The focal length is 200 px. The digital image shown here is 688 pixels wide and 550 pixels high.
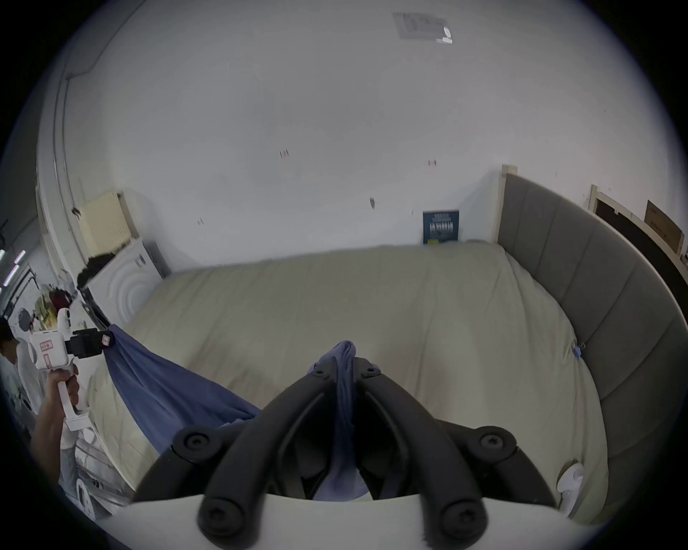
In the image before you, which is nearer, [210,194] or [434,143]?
[434,143]

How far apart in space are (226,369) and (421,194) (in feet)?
3.152

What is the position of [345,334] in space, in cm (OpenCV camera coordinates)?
(0.5, 15.7, 52.3)

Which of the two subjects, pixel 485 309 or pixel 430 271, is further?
pixel 430 271

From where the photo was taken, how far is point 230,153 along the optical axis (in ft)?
2.461

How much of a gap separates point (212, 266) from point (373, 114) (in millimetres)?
1248

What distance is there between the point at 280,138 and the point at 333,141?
23.1 centimetres

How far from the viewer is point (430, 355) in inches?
16.48

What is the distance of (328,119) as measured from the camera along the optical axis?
65.3 centimetres

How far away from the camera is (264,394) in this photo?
408 mm

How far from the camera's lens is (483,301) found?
1.620 ft

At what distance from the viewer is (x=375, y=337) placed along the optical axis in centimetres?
49.6

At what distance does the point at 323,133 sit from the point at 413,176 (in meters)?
0.413

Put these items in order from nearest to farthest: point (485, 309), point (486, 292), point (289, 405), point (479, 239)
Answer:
point (289, 405)
point (485, 309)
point (486, 292)
point (479, 239)

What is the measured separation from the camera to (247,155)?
75.9 centimetres

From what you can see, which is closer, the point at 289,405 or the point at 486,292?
the point at 289,405

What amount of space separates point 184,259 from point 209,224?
1.465 ft

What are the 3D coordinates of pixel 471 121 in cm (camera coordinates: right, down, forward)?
(51.6, -62.7, 56.1)

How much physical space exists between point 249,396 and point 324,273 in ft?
1.664

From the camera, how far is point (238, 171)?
2.637 ft

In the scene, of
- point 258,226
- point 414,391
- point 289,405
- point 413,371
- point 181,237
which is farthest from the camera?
point 181,237

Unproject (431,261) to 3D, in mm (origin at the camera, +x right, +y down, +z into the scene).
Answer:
(327, -50, 718)

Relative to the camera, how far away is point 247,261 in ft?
3.593
